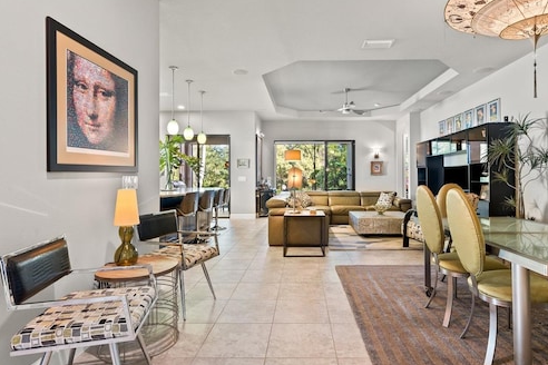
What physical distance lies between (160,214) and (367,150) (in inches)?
356

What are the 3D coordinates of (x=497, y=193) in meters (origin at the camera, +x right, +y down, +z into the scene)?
(3.33, 0.16, 4.85)

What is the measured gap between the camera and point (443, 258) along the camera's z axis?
282cm

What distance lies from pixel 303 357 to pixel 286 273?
6.47ft

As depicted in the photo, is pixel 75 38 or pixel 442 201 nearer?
pixel 75 38

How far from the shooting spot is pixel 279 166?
11463 mm

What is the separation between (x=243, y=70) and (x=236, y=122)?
3853mm

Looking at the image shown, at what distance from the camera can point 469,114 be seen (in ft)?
21.4

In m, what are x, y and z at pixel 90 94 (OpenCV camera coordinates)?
(-1.24, -0.61, 2.45)

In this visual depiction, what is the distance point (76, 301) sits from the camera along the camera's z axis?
166 cm

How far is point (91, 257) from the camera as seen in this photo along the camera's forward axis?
2553mm

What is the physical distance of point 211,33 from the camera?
14.2 feet

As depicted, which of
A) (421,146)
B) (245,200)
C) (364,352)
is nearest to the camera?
(364,352)

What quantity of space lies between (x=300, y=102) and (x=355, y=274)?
6.27 meters

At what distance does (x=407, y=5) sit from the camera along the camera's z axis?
3.42 metres

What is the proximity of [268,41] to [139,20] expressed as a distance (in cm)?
179

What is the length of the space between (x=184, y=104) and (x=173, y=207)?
4088mm

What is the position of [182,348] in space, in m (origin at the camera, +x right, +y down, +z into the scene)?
(-0.62, 1.13, 2.42)

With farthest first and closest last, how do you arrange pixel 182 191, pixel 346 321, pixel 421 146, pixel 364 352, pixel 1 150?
1. pixel 421 146
2. pixel 182 191
3. pixel 346 321
4. pixel 364 352
5. pixel 1 150

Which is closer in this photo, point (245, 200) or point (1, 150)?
point (1, 150)

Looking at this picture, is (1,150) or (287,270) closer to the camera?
(1,150)

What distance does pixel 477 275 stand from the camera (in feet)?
6.96

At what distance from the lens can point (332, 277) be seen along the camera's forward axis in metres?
3.96
